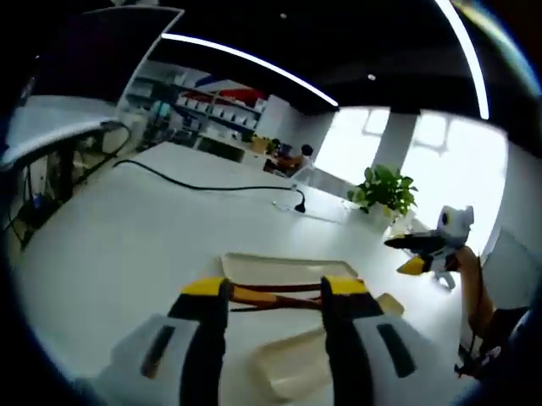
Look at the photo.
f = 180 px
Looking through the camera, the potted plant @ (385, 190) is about 86.1 centimetres away.
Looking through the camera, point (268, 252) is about 26.6 centimetres away.
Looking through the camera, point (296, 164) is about 288.3 centimetres away.
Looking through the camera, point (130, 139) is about 222.0 centimetres away.
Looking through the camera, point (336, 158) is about 356.8 centimetres away.
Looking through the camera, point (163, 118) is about 310.3 centimetres away.
